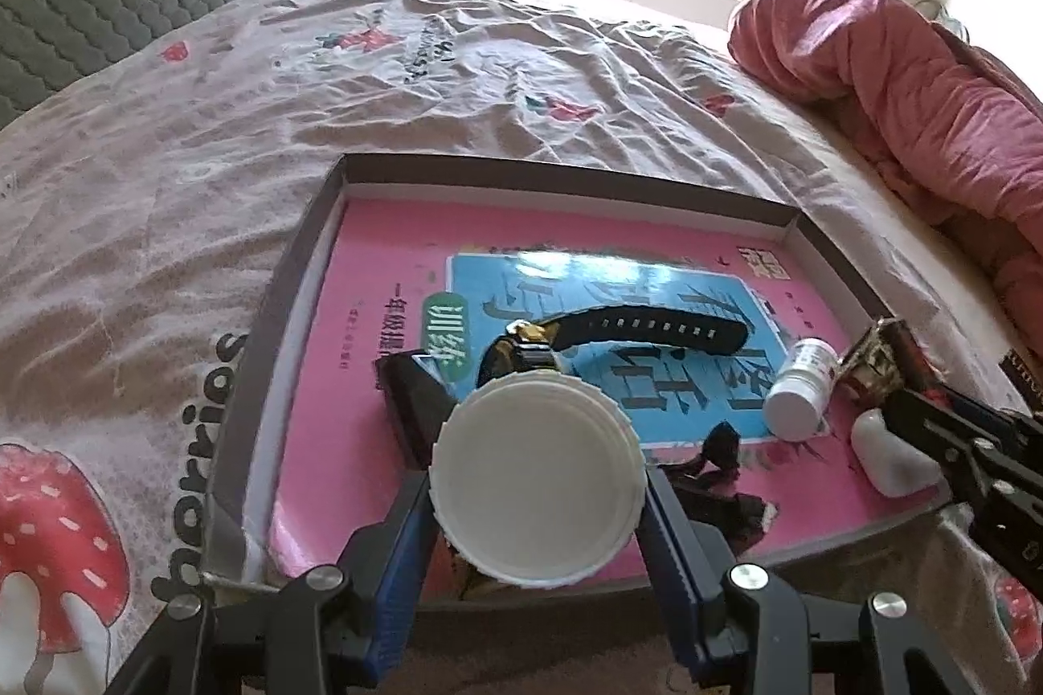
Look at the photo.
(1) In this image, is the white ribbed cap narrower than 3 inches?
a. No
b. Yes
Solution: b. Yes
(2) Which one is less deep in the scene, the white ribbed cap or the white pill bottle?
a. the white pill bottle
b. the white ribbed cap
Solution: b. the white ribbed cap
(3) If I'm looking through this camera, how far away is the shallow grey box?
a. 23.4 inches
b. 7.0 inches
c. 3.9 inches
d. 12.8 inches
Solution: b. 7.0 inches
